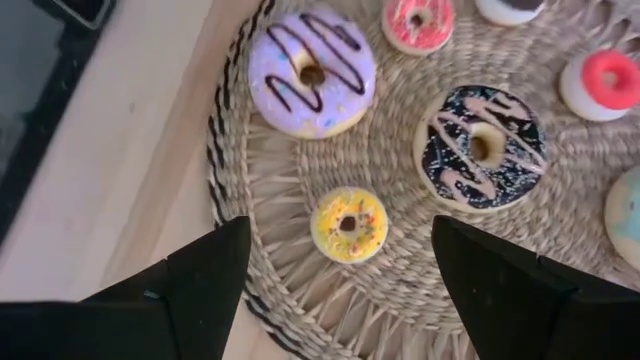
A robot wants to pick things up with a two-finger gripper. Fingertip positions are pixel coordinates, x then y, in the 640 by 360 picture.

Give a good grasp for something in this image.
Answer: [[328, 272], [366, 175]]

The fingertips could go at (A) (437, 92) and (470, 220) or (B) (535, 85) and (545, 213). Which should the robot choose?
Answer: A

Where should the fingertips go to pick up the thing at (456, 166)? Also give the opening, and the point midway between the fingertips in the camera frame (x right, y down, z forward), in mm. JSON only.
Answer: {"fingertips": [[442, 92], [490, 215]], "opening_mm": 90, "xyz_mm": [101, -17, 221]}

